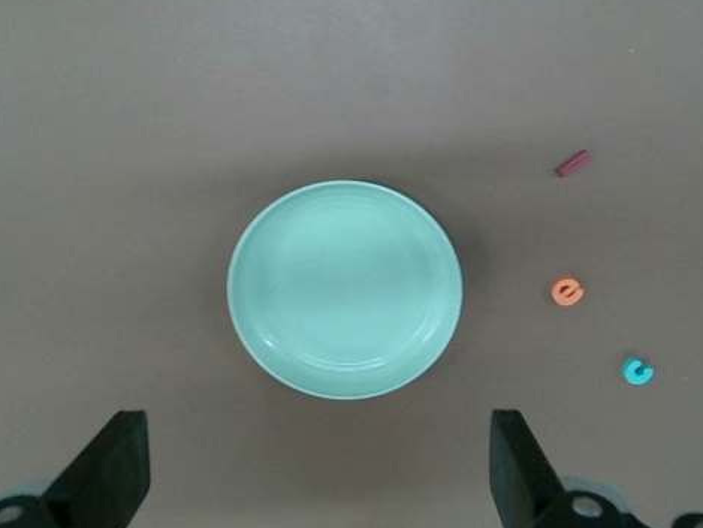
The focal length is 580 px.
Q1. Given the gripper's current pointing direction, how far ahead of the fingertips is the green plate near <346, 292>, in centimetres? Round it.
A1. 35

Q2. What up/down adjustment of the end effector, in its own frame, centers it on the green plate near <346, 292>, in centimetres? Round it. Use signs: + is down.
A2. 5

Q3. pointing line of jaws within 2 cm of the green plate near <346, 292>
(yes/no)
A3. no

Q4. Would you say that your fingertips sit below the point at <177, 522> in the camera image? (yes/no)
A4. no

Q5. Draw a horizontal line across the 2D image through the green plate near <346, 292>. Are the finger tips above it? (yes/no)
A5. no

